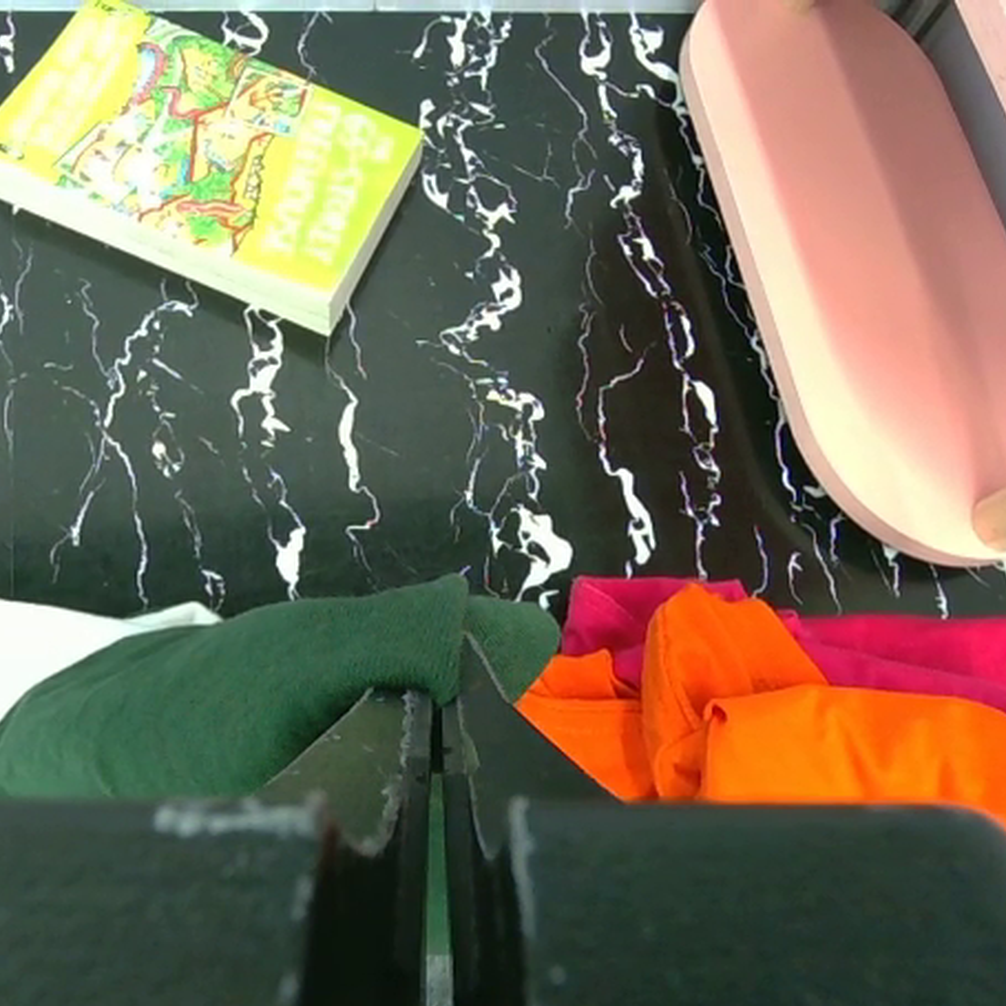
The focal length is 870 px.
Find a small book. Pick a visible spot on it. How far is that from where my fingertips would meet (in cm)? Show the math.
Where the fingertips would meet: at (436, 653), depth ~ 14.9 cm
Small book: at (151, 138), depth ~ 44.7 cm
Forward = object depth - fingertip depth = 44.7 - 14.9 = 29.8 cm
Right of the fingertips ~ -15.2 cm
Down from the fingertips ~ -22.9 cm
Total distance = sqrt(forward**2 + right**2 + down**2) = sqrt(29.8**2 + (-15.2)**2 + (-22.9)**2) = 40.5 cm
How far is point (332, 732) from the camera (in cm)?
9.8
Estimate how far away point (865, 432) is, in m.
0.450
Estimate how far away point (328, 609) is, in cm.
13.7
